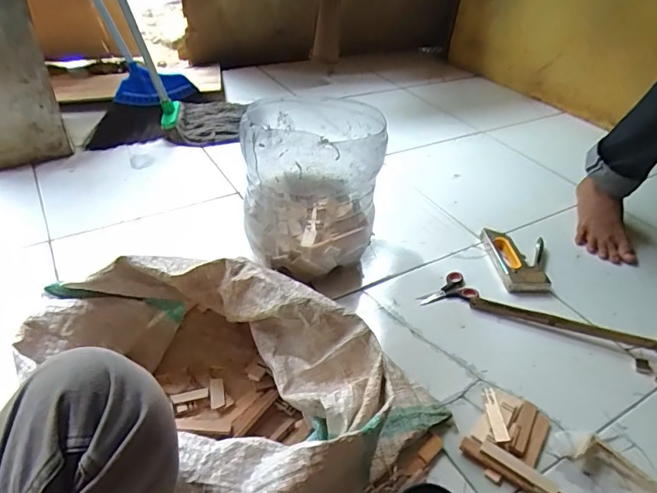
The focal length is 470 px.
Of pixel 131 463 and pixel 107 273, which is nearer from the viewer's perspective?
pixel 131 463

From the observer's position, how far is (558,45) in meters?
1.485

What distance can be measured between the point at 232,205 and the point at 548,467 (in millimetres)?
786

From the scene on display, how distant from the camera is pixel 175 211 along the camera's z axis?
1.015 m

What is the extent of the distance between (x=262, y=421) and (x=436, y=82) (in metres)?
1.324

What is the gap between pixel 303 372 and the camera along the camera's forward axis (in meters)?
0.597

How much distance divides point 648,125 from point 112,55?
1.593 m

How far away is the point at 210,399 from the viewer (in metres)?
0.654

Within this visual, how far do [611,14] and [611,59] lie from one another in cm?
12.9

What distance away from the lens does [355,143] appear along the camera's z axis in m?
0.695

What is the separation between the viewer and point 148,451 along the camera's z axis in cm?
36.3

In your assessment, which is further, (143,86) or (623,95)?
(623,95)

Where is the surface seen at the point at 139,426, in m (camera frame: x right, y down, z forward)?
(-0.147, 0.140, 0.363)

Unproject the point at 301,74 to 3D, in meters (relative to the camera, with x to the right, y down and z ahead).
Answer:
(-0.091, -0.585, 1.591)

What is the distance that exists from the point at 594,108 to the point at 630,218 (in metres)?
0.659

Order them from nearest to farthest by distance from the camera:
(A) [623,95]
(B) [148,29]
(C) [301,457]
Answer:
(C) [301,457] < (A) [623,95] < (B) [148,29]

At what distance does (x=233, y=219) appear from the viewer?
3.556ft

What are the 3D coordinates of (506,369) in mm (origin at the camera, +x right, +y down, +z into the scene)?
(279, 193, 743)

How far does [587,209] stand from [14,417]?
1078 millimetres

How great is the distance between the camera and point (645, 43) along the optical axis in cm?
135.5

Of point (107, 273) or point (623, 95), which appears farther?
point (623, 95)

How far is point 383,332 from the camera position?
790 mm

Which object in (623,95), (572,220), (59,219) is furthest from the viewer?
(623,95)
